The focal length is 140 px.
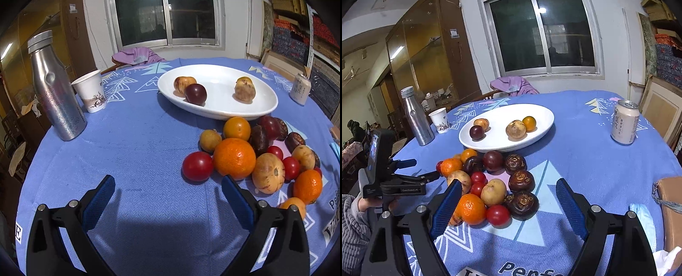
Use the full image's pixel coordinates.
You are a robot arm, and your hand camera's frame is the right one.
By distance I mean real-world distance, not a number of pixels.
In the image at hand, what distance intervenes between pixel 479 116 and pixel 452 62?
1.024 m

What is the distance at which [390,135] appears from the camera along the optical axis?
0.157 meters

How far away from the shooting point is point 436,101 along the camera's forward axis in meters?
1.487

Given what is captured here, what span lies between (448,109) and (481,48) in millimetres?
788

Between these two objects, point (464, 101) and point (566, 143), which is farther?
point (464, 101)

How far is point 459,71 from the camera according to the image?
47.64 inches

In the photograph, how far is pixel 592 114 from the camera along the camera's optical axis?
38.5 centimetres

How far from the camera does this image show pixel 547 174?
0.769 ft

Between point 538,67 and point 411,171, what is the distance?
1.512m

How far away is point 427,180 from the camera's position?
211 millimetres

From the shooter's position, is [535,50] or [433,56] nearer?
[433,56]

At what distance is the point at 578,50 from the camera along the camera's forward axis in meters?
1.125

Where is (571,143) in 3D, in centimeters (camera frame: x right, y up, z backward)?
(13.3, -1.1, -29.5)

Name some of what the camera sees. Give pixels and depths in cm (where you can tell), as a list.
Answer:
- brown box (674, 215)
- light blue mask (645, 215)
- tissue (667, 260)
- drink can (624, 122): 22.2 cm
- reddish-yellow fruit (482, 124): 38.7 cm
- small orange (529, 123): 33.5 cm

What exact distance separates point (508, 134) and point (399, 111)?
187.9 cm

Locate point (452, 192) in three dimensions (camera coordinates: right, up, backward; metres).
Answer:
(-0.045, -0.041, -0.094)

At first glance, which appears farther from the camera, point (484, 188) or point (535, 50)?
point (535, 50)

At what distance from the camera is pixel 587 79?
1.156 metres
